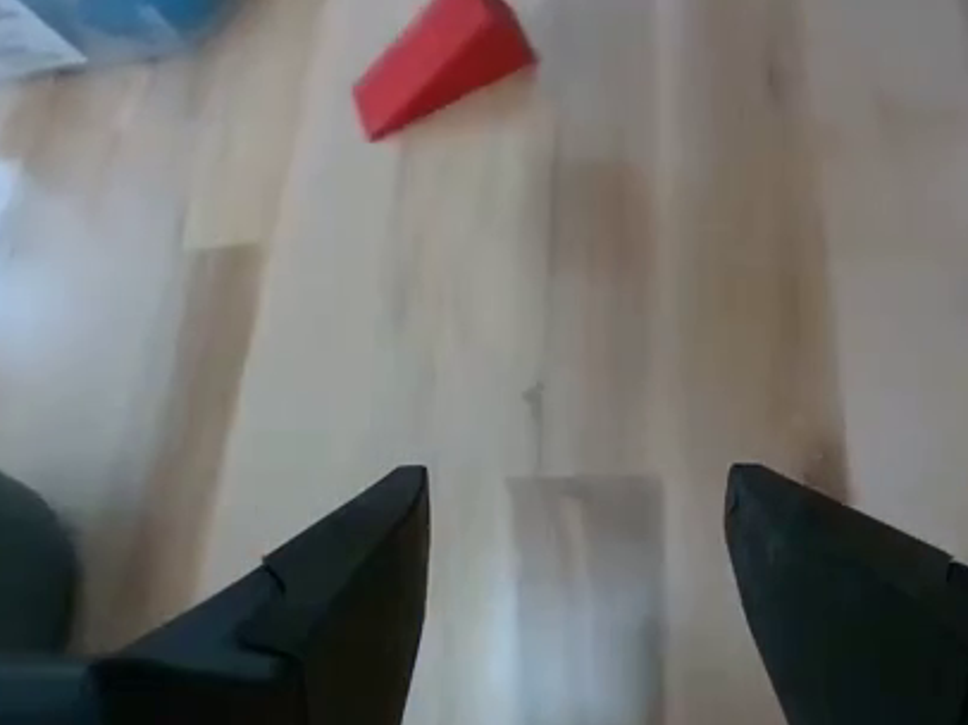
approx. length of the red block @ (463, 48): 6.1 cm
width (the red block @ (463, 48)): 3.0 cm
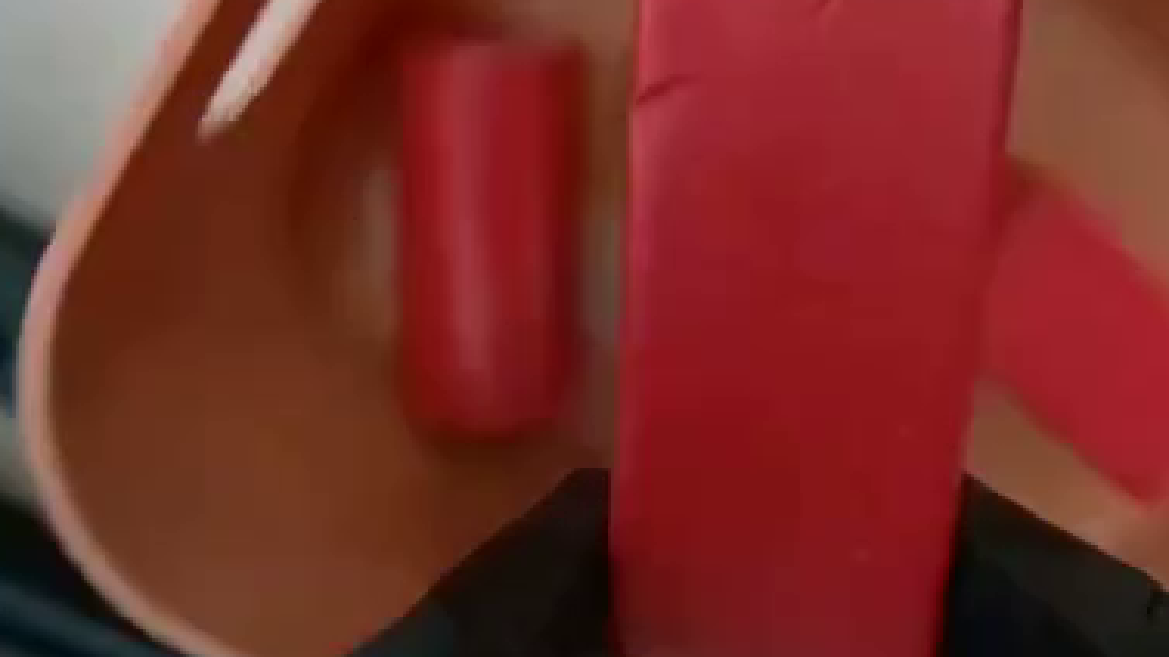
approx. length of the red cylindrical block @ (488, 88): 6.2 cm
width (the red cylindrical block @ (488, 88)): 2.7 cm
